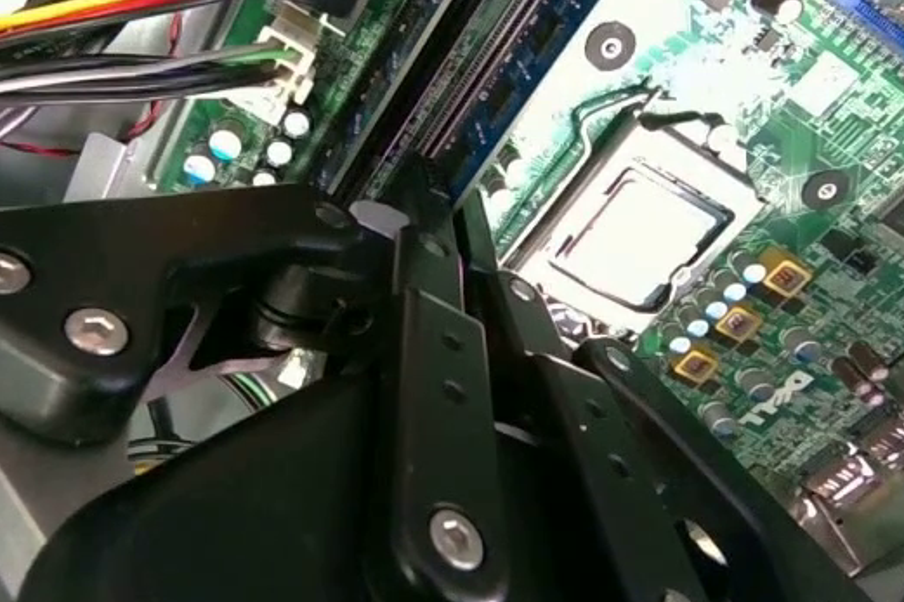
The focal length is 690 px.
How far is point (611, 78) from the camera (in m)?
0.166
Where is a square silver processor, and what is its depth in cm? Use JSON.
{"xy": [656, 205], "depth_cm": 17.9}
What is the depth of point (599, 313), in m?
0.196
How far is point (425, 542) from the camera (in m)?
0.064
